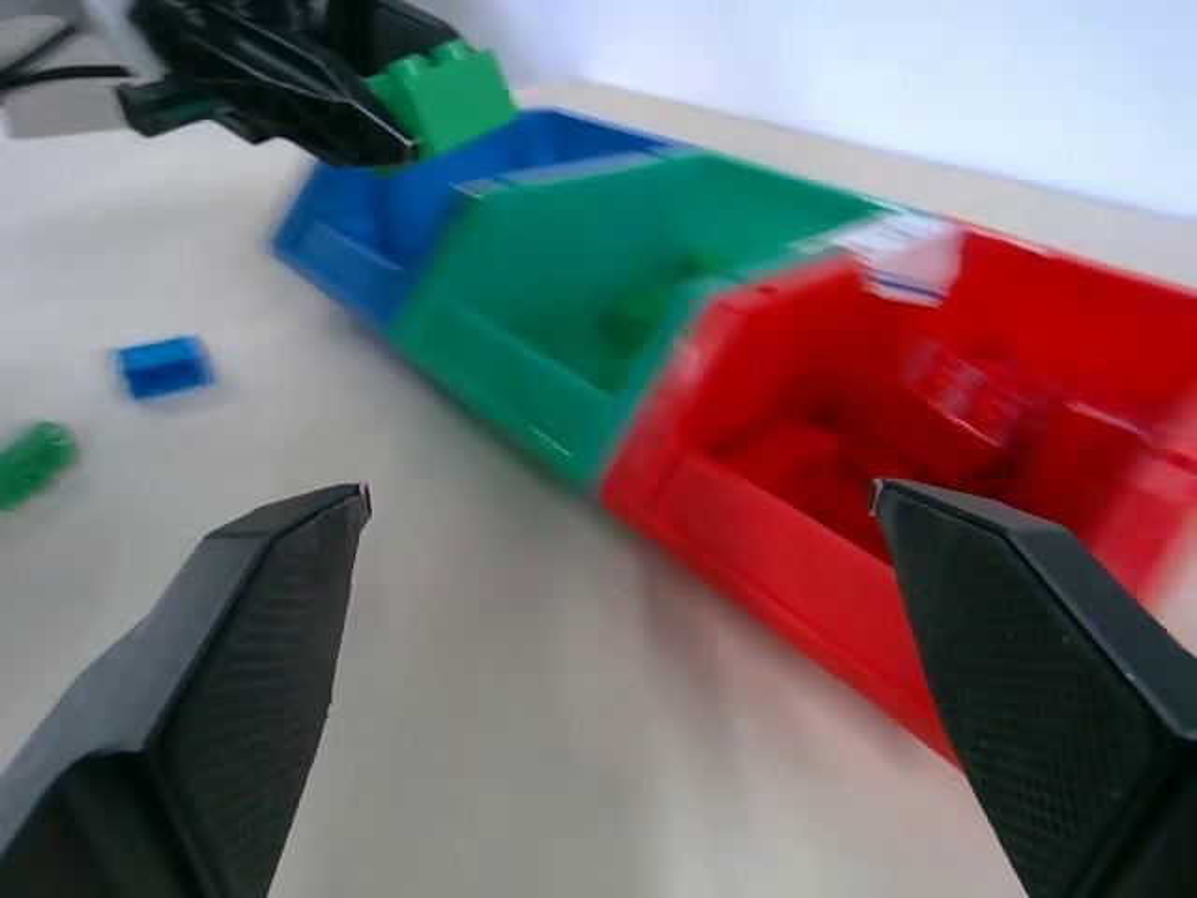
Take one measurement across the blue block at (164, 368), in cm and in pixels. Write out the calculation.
Actual span ≈ 2.0 cm
Edges: (158, 342), (170, 391)
Span in the image = √((170 − 158)² + (391 − 342)²) = 50 px
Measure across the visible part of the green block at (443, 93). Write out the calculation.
Actual span ≈ 2.5 cm
Edges: (425, 56), (467, 141)
Span in the image = √((467 − 425)² + (141 − 56)²) = 95 px
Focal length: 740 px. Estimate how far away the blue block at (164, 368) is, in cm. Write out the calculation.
Distance = focal length × actual span / span in the image = 740 × 2.0 / 50 = 29.6 cm
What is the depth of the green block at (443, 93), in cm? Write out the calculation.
Distance = focal length × actual span / span in the image = 740 × 2.5 / 95 = 19.5 cm
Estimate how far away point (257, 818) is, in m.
0.066
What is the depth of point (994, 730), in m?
0.074
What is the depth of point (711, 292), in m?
0.207
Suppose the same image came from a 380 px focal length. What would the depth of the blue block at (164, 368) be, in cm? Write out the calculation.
Distance = focal length × actual span / span in the image = 380 × 2.0 / 50 = 15.2 cm
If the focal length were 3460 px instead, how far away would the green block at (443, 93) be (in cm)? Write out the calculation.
Distance = focal length × actual span / span in the image = 3460 × 2.5 / 95 = 91.1 cm
